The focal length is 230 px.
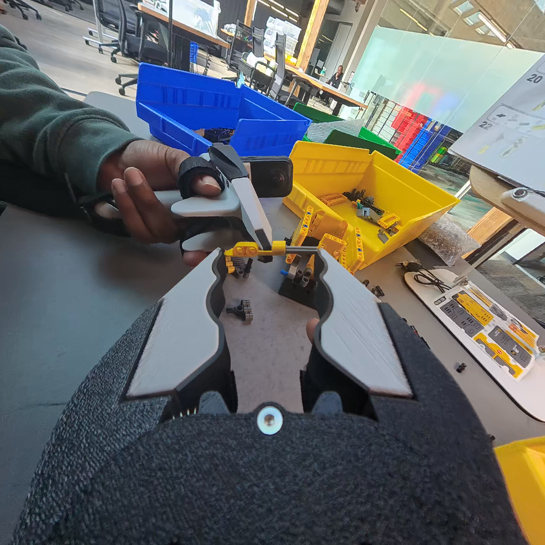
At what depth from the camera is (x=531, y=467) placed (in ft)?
0.509

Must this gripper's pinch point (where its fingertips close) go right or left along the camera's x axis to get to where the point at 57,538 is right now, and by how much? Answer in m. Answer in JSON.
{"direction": "left", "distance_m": 0.035}

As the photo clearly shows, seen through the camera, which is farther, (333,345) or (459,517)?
(333,345)

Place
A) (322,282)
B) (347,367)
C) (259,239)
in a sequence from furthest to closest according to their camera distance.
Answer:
(259,239)
(322,282)
(347,367)

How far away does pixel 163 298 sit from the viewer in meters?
0.093

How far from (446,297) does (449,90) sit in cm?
496.3

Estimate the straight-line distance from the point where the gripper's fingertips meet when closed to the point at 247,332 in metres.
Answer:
0.097

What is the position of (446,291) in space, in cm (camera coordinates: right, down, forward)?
(28.4, 3.2, 37.3)

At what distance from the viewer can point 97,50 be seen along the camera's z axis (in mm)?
3146

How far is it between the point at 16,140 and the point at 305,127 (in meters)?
0.495

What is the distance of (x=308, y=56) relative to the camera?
14.576ft

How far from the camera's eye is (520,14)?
119.28 inches

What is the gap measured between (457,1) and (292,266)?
237.71 inches

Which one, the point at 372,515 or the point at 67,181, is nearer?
the point at 372,515

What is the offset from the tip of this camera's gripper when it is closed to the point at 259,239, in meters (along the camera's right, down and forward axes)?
(-0.008, -0.006, -0.011)

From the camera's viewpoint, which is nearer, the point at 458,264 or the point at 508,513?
the point at 508,513

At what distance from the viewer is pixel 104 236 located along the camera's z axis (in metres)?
0.246

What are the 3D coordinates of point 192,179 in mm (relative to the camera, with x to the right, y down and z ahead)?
(-61, -70, 173)

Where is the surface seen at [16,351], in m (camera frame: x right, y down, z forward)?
(-0.167, 0.051, 0.149)

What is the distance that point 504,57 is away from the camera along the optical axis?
3011mm

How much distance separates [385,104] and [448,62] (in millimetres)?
1228

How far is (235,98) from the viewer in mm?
565

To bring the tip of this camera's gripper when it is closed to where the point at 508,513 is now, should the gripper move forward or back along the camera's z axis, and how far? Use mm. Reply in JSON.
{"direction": "back", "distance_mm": 110}

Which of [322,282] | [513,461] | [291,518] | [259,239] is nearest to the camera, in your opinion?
[291,518]

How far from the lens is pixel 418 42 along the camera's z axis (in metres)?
3.894

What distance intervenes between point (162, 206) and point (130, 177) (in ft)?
0.095

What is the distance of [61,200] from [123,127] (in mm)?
102
